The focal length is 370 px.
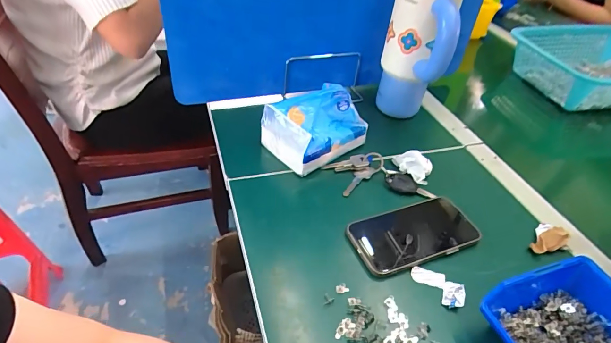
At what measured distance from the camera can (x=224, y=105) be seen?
2.185ft

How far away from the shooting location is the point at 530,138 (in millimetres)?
896

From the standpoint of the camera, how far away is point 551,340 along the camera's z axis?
0.367 m

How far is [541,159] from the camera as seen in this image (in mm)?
910

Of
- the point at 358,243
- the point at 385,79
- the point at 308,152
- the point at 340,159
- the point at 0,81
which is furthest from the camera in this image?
the point at 0,81

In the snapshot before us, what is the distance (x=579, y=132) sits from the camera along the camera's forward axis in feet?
2.741

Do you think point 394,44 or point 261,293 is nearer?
point 261,293

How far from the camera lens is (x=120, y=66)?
3.010 ft

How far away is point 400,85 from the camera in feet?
2.015

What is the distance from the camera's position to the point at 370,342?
0.358 meters

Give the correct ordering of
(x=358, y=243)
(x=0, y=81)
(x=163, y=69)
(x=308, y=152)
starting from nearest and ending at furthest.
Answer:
(x=358, y=243)
(x=308, y=152)
(x=0, y=81)
(x=163, y=69)

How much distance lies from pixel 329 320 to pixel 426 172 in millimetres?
275

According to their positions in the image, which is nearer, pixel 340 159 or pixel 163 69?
pixel 340 159

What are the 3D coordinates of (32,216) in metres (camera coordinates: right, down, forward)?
(-1.013, 0.168, 1.354)

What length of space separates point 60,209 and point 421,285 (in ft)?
4.597

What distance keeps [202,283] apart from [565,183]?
1075mm

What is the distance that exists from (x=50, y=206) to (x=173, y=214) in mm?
477

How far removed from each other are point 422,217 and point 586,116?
0.597m

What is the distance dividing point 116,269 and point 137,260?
2.77 inches

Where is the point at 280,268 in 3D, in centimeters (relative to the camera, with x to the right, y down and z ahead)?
(-2.8, 10.8, 40.7)

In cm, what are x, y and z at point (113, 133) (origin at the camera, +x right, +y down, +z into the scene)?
(-52.6, -10.3, 100.4)

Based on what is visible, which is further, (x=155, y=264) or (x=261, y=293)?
(x=155, y=264)

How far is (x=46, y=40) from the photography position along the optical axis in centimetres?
79.3
